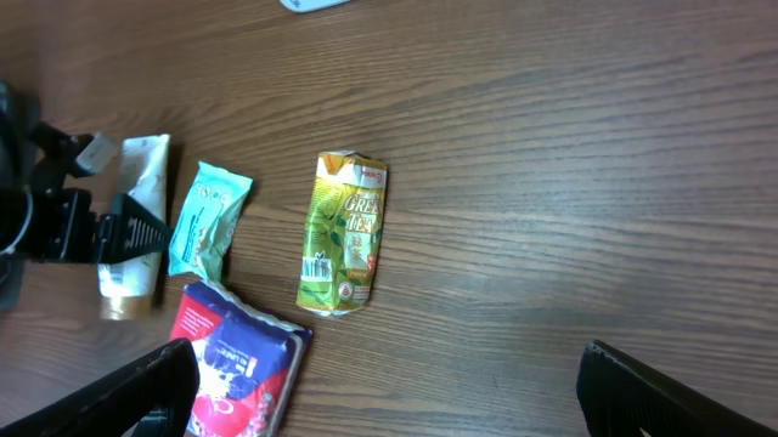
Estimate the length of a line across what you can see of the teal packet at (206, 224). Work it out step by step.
True span ~ 5.9 cm
Edges: (180, 216), (232, 233)
Span in the image = sqrt((232 - 180)**2 + (233 - 216)**2) = 55 px
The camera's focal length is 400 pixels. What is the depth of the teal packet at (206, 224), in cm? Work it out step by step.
Distance = focal length * true span / span in the image = 400 * 5.9 / 55 = 42.9 cm
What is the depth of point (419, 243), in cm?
35.1
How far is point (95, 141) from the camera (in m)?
0.384
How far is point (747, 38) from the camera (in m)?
0.274
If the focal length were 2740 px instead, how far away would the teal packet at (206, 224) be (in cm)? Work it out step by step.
Distance = focal length * true span / span in the image = 2740 * 5.9 / 55 = 293.9 cm
